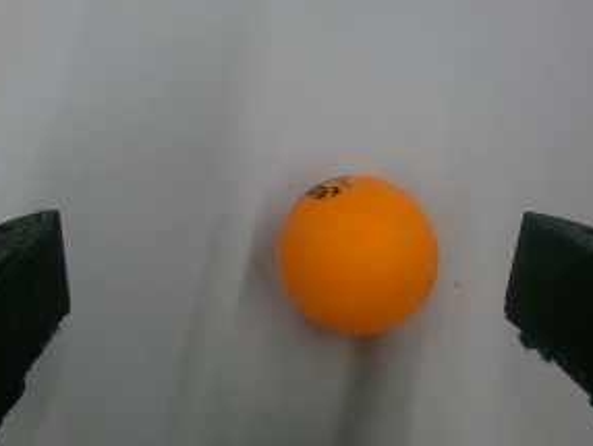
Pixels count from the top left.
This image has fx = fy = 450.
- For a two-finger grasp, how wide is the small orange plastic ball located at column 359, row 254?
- 3.9cm.
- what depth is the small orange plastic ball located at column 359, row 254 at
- 10.3cm.
